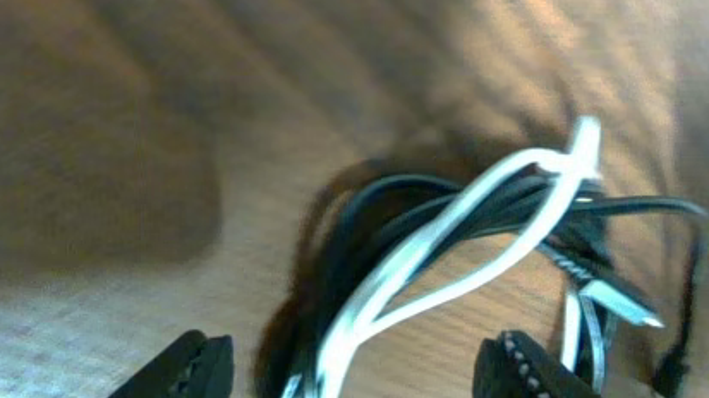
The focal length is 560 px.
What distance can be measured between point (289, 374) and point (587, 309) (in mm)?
105

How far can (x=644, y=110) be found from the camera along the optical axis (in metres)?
0.17

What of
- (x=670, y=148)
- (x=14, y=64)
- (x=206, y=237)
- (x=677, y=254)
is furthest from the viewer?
(x=677, y=254)

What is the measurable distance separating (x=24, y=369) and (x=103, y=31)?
0.208 ft

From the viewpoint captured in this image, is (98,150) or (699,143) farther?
(699,143)

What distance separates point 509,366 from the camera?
8.8 centimetres

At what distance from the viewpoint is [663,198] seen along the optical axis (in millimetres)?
189

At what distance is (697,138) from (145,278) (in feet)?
0.61

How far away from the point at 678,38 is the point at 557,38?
2.20 inches

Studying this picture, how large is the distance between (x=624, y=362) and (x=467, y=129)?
0.13 metres

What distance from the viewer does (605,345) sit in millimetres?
189

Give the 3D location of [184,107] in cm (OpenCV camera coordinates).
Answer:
(-3.2, -1.7, 10.4)

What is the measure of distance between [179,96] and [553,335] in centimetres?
14.0

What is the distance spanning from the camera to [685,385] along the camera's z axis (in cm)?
24.1

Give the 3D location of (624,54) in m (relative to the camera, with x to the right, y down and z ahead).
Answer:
(0.080, -0.043, 0.161)

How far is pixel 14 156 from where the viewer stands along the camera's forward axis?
0.09 meters

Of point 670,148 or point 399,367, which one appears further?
point 670,148

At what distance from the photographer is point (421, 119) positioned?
132 millimetres

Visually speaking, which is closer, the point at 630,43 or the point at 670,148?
the point at 630,43

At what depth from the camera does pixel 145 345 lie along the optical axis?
11.4cm

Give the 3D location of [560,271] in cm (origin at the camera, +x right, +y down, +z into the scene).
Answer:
(6.4, 2.2, 17.4)

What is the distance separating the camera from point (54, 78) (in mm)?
92

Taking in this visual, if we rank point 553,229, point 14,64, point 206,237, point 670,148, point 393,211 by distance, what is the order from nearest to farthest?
point 14,64, point 206,237, point 393,211, point 553,229, point 670,148
